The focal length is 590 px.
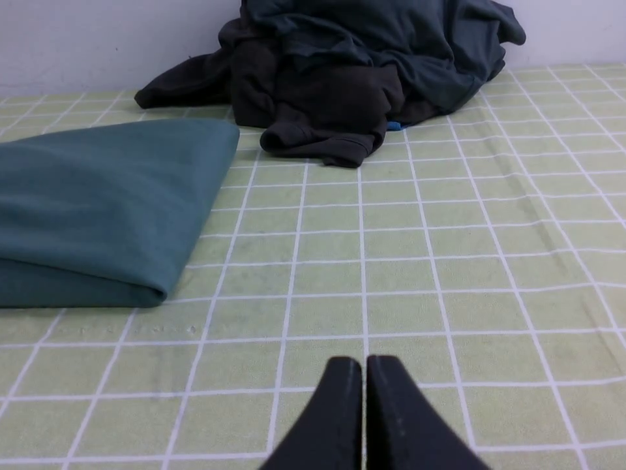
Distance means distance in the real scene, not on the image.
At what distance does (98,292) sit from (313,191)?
0.196 metres

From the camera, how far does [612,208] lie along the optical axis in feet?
1.469

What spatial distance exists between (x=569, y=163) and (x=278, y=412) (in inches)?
14.11

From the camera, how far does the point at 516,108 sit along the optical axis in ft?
2.051

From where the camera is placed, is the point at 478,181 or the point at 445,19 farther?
the point at 445,19

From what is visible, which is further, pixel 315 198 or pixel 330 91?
pixel 330 91

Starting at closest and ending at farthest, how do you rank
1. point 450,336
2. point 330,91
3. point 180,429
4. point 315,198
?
point 180,429 → point 450,336 → point 315,198 → point 330,91

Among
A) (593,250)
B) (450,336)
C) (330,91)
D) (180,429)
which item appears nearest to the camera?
(180,429)

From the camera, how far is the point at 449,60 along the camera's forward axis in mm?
617

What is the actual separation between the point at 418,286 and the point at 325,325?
2.78 inches

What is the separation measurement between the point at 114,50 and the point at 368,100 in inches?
14.09

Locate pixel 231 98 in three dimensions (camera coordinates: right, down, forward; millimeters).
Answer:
(-85, -142, 626)

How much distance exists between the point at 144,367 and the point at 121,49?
52.3 centimetres

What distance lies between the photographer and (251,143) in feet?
1.941

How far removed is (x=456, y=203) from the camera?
1.545ft

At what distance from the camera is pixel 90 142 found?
48.9 centimetres

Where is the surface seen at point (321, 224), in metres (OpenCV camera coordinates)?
(0.006, -0.008, 0.455)

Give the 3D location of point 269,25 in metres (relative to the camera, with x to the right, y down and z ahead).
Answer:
(-0.042, -0.203, 0.581)

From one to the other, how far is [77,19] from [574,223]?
60.7cm

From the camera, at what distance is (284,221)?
0.463 metres

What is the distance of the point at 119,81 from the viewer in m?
0.767

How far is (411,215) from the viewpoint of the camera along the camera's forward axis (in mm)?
459

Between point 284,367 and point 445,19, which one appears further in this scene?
point 445,19
